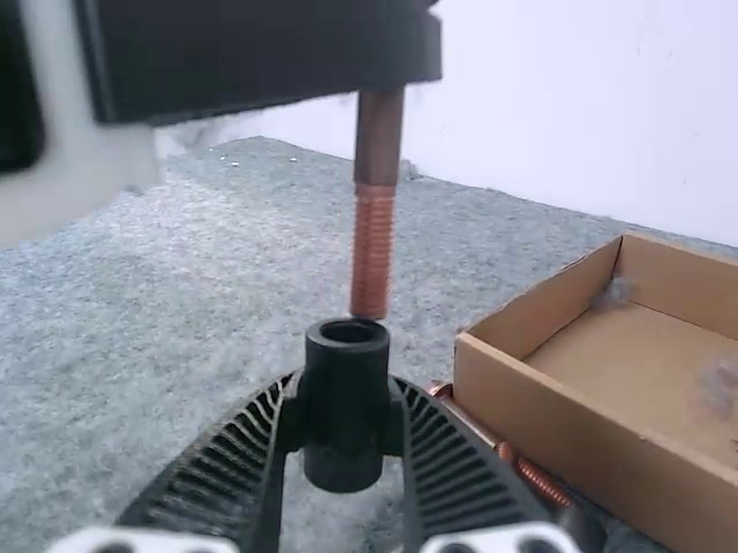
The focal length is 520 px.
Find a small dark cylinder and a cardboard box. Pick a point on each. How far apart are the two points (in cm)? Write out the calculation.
Small dark cylinder: pixel (344, 392), depth ≈ 10.9 cm
Cardboard box: pixel (649, 438), depth ≈ 16.0 cm
Gap in the image plane ≈ 9.4 cm
Depth gap = 16.0 - 10.9 = 5.1 cm
Straight-line distance = √(gap in the image plane² + depth gap²) = √(9.4² + 5.1²) = 10.7 cm
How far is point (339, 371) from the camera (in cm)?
10.8
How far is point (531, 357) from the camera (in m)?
0.262
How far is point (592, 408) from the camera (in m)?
0.172
